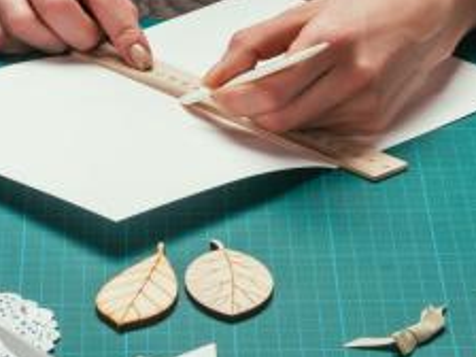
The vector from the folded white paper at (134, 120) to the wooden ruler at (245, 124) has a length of 6 cm.
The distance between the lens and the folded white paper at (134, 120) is 108 cm.
